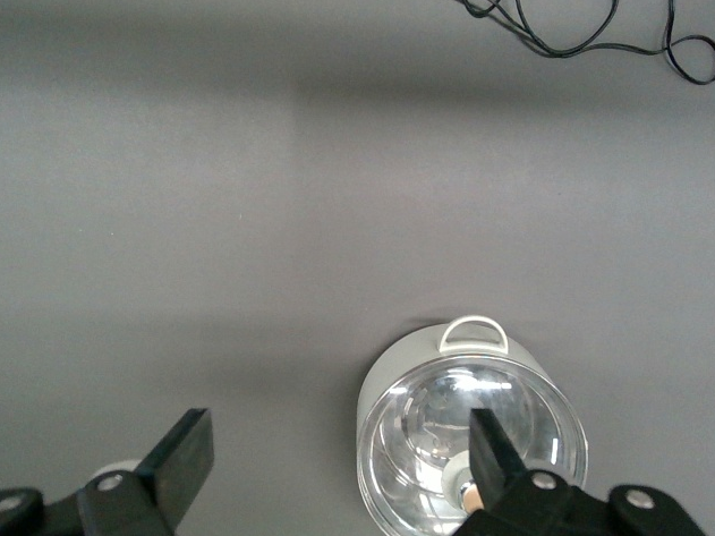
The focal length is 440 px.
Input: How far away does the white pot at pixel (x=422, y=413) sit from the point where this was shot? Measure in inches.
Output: The depth of the white pot at pixel (x=422, y=413) is 22.3 inches.
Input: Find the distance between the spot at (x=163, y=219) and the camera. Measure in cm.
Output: The distance from the camera to the spot at (x=163, y=219) is 56.8 centimeters.
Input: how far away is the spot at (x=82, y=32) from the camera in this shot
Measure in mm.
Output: The depth of the spot at (x=82, y=32) is 542 millimeters.
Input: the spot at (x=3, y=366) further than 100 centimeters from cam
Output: no
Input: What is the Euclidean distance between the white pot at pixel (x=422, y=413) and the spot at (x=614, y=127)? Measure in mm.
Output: The Euclidean distance from the white pot at pixel (x=422, y=413) to the spot at (x=614, y=127) measures 432 millimeters.
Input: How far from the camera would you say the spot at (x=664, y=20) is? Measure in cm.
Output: The spot at (x=664, y=20) is at a depth of 51.8 centimeters.
